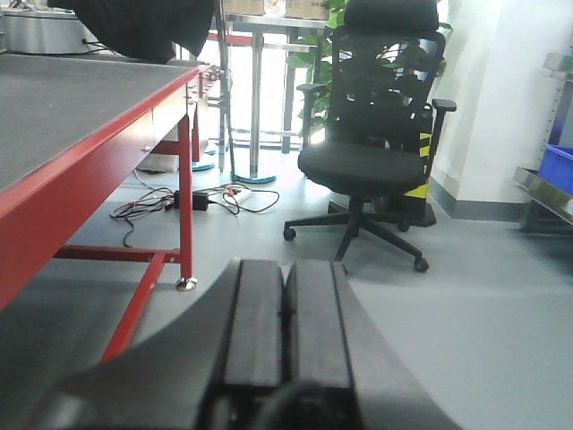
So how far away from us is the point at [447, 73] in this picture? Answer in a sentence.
From where the picture was taken, the point at [447, 73] is about 98.8 inches away.
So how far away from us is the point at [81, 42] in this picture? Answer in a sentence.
From where the picture was taken, the point at [81, 42] is about 68.1 inches away.
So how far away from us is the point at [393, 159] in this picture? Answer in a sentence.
From where the picture was taken, the point at [393, 159] is about 69.8 inches away.
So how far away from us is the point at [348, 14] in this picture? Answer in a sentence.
From where the picture was taken, the point at [348, 14] is about 76.5 inches away.
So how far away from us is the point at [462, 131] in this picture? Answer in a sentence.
From where the picture was taken, the point at [462, 131] is about 90.6 inches away.
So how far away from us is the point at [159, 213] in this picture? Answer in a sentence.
From where the picture was taken, the point at [159, 213] is about 87.3 inches away.
